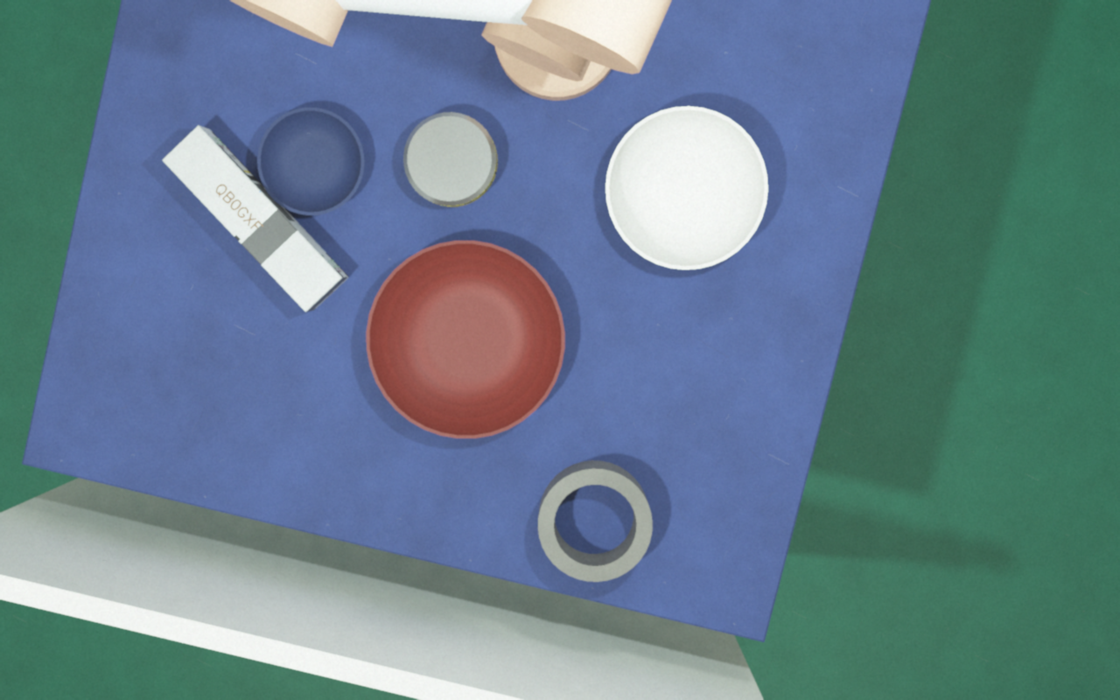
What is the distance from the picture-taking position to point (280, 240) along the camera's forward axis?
1146 mm

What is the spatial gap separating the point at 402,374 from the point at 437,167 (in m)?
0.20

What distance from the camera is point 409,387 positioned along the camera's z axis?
1178 mm

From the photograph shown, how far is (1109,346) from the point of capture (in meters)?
1.92

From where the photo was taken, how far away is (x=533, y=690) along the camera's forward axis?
1.07 m

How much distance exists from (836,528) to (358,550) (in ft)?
2.81

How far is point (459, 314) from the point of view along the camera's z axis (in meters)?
1.19

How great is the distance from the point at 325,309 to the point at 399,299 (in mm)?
76

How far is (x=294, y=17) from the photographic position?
0.87m

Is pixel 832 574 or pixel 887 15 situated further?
pixel 832 574

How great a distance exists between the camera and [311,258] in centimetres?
114.7

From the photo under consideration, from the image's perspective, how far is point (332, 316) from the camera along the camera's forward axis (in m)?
1.19

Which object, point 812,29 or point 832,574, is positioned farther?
point 832,574

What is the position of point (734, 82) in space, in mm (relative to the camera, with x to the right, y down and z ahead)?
(163, -250, 1174)

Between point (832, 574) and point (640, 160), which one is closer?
point (640, 160)

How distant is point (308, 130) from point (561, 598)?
0.58 meters

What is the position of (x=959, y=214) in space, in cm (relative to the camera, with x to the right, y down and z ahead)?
(60.5, -20.5, 190.4)
